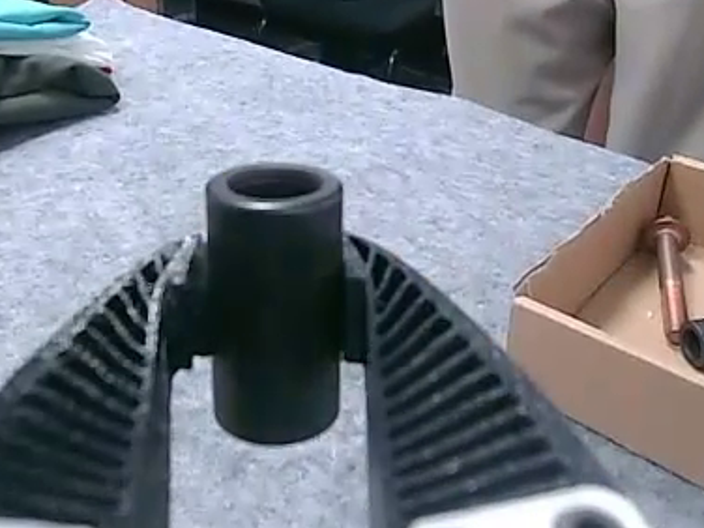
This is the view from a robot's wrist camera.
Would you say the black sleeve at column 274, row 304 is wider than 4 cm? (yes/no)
No

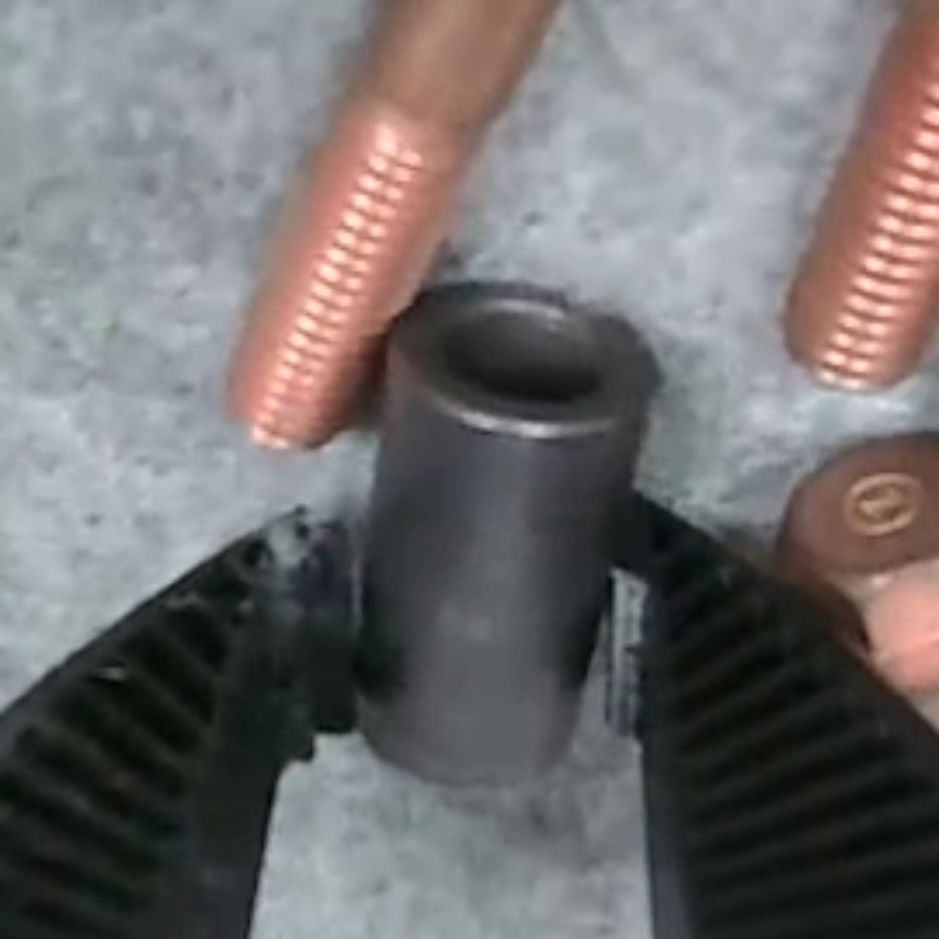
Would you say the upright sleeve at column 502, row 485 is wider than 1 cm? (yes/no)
Yes

